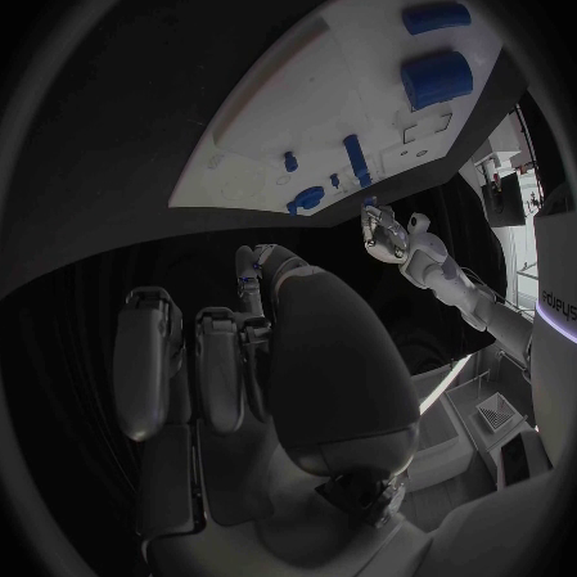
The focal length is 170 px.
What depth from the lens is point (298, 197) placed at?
31.2 cm

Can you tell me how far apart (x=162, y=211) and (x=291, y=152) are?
0.607 feet

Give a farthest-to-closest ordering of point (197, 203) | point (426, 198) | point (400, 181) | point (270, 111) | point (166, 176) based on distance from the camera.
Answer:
point (426, 198)
point (400, 181)
point (197, 203)
point (166, 176)
point (270, 111)

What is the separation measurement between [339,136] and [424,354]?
1408mm

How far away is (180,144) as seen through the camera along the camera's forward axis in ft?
0.395

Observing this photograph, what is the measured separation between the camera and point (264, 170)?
0.203 m

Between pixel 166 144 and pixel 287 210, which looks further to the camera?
pixel 287 210

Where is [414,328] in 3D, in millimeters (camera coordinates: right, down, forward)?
(889, 219, 1012)

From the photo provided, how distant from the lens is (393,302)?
101.5 cm

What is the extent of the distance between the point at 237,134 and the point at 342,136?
0.113 meters

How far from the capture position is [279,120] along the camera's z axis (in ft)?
0.376

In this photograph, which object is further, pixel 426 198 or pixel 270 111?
pixel 426 198

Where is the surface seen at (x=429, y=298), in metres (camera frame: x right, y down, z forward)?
(0.960, 0.049, 0.939)

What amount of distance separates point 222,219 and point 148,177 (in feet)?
0.587

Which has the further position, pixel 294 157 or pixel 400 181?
pixel 400 181

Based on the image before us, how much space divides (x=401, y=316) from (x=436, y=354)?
1.438 feet

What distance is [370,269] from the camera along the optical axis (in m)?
1.006

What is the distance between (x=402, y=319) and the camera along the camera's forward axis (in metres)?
1.022

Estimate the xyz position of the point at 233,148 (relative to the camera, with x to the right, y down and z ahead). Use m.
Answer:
(-0.048, -0.099, 0.128)

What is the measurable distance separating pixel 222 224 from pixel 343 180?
0.254 meters

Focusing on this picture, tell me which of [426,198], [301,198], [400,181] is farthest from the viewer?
[426,198]

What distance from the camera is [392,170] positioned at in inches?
11.69

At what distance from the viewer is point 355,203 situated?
0.537 m
